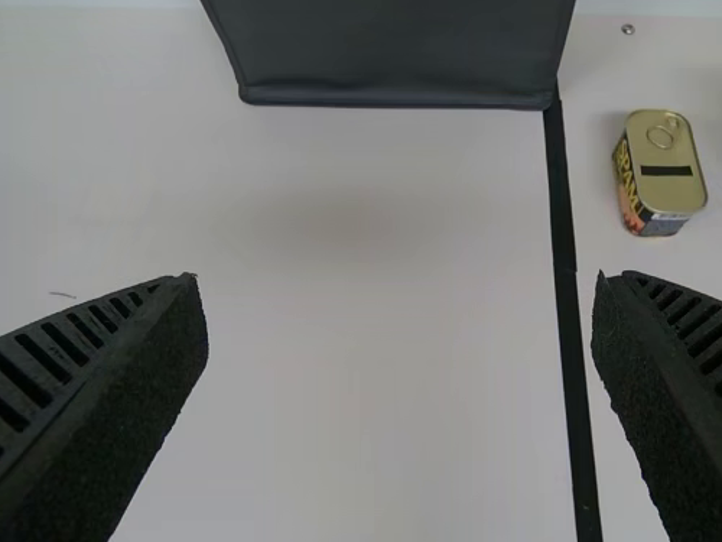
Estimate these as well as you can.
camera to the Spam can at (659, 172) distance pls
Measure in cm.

46.4 centimeters

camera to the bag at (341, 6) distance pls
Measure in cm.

44.8 centimeters

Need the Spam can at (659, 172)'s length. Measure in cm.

10.9 centimeters

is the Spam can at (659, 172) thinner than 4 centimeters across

nope

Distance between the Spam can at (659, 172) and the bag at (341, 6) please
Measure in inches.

11.4 inches

